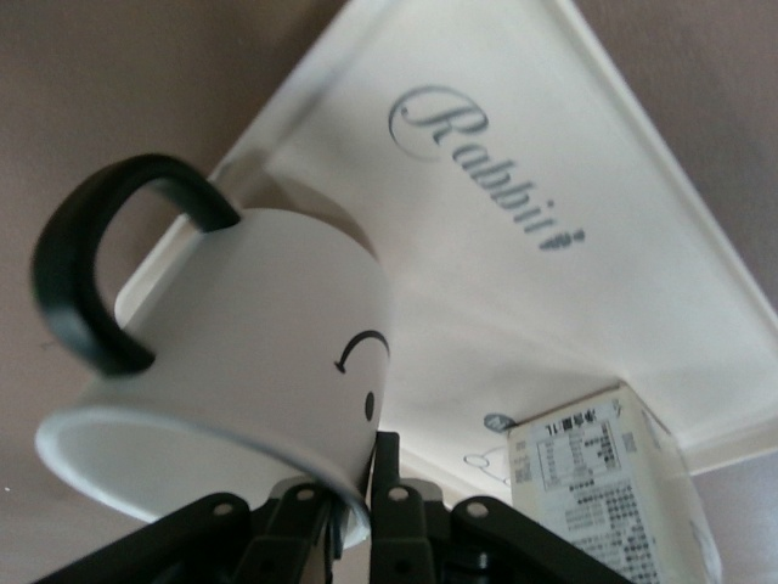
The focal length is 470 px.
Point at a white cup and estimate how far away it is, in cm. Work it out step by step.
Pixel: (263, 327)
Edge pixels: (52, 329), (387, 366)
Size in pixels = √((387 - 52)² + (366 - 329)²) = 337 px
Real size ≈ 9.6 cm
Distance from the camera = focal length · real size / size in pixels = 470 · 9.6 / 337 = 13.4 cm
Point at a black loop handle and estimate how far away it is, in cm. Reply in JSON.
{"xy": [77, 316], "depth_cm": 9.8}
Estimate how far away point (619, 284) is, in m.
0.195
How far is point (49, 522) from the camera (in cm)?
40.4
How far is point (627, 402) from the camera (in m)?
0.230
